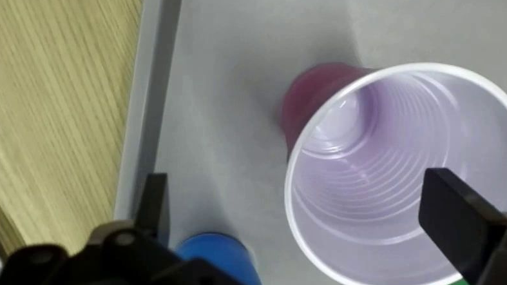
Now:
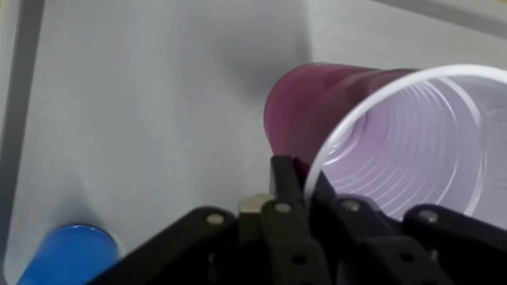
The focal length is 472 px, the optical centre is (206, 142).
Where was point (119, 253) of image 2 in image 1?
[250, 262]
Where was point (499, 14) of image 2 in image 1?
out of view
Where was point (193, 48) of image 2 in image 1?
[329, 41]
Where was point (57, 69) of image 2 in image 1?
[191, 70]
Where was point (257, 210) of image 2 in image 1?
on the gripper
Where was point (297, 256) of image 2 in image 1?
on the gripper
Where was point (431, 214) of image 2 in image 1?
on the gripper
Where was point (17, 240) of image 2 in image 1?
hidden
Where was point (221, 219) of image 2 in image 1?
on the gripper
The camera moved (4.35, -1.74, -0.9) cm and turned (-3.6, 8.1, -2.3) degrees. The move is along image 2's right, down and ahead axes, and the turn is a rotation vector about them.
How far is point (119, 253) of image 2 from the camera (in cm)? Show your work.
Match in image 1: (250, 262)
Lens distortion: small
Without the rotation = (250, 262) rotated by (3.6, -8.1, 2.3) degrees = (179, 231)
Disparity in x = 179 - 119 = 60 px
Pixels from centre = 179 - 206 = -27 px
Depth = (focal length * move right - pixels from centre * move ahead) / disparity = (472 * 4.35 - (-27) * (-0.9)) / 60 = (2053.2 - 24.3) / 60 = 2028.9 / 60 = 33.8 cm
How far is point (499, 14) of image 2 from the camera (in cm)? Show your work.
Match in image 1: out of view, so can't triangulate
Estimated depth ≈ 29.3 cm
